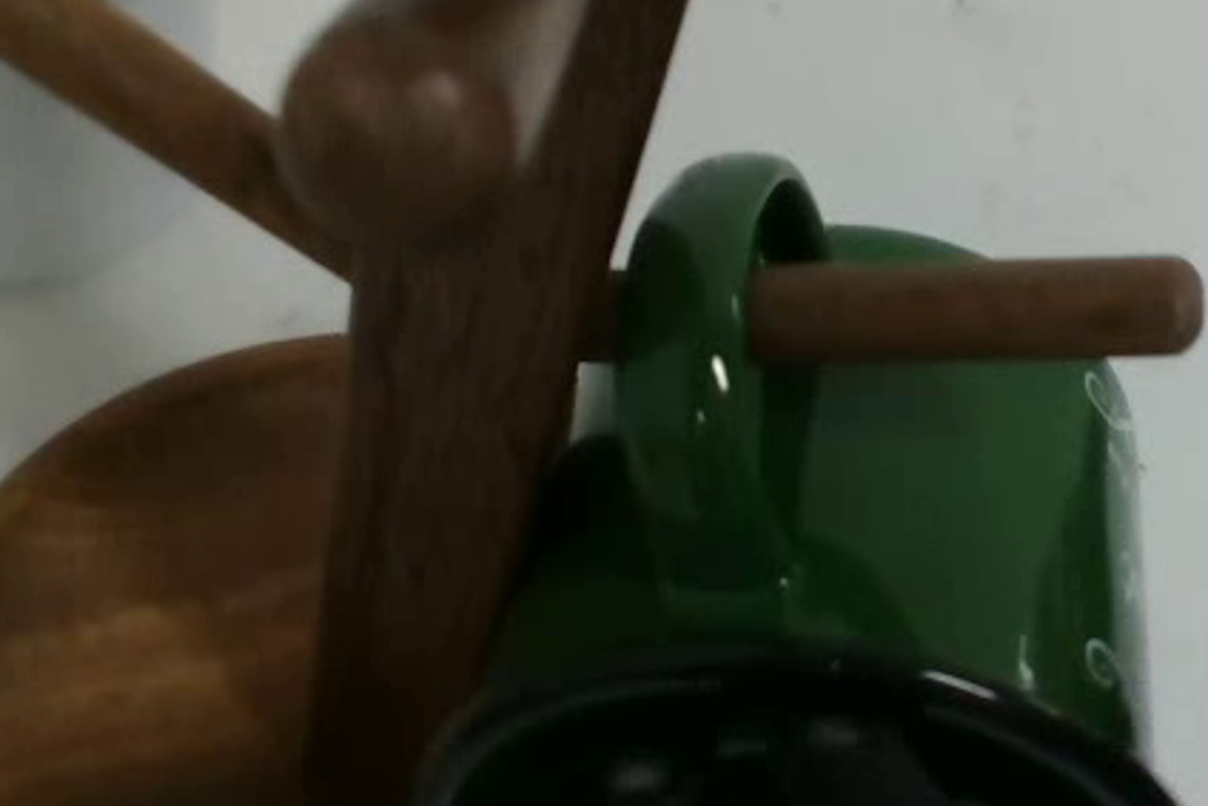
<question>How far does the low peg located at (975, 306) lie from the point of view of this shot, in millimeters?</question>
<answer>160mm.</answer>
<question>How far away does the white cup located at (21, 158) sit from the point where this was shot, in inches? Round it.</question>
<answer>11in.</answer>
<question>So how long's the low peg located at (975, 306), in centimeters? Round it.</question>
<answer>4cm.</answer>
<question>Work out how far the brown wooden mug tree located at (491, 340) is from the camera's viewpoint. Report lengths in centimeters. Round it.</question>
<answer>16cm.</answer>
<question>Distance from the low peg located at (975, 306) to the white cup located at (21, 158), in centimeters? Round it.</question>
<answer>18cm.</answer>
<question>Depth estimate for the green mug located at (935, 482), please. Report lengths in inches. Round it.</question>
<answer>7in.</answer>
